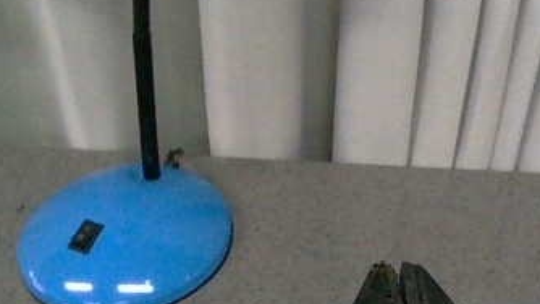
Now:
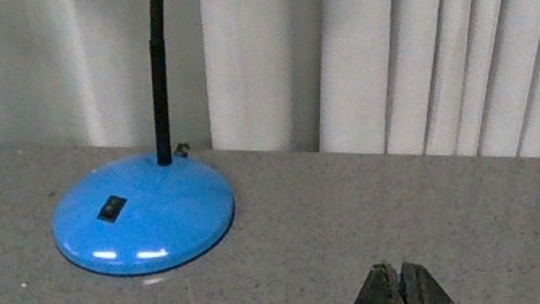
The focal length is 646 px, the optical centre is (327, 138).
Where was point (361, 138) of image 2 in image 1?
[382, 147]
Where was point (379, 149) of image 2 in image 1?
[402, 161]
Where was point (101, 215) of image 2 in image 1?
[72, 245]
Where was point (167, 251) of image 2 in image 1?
[152, 286]
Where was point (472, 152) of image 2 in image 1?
[510, 167]
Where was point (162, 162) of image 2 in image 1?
[148, 175]
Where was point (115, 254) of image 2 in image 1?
[91, 288]
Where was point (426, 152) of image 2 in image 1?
[456, 166]
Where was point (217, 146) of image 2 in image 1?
[215, 152]
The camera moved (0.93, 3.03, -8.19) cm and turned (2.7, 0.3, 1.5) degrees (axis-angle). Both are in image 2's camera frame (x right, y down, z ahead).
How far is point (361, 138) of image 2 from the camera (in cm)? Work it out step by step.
In image 1: (382, 147)
Lens distortion: small
With the camera's turn undone = (382, 147) rotated by (-2.7, -0.3, -1.5) degrees = (379, 176)
Parallax in y = 176 − 138 = 38 px
Pixels from centre = 176 − 138 = 38 px
Depth = (focal length × move down − pixels from centre × move ahead) / parallax = (646 × 3.03 − 38 × (-8.19)) / 38 = (1957.38 − (-311.22)) / 38 = 2268.6 / 38 = 59.7 cm
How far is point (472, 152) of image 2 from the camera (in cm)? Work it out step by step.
In image 1: (510, 167)
Lens distortion: small
With the camera's turn undone = (510, 167) rotated by (-2.7, -0.3, -1.5) degrees = (508, 193)
Parallax in y = 193 − 152 = 41 px
Pixels from centre = 193 − 138 = 55 px
Depth = (focal length × move down − pixels from centre × move ahead) / parallax = (646 × 3.03 − 55 × (-8.19)) / 41 = (1957.38 − (-450.45)) / 41 = 2407.83 / 41 = 58.7 cm
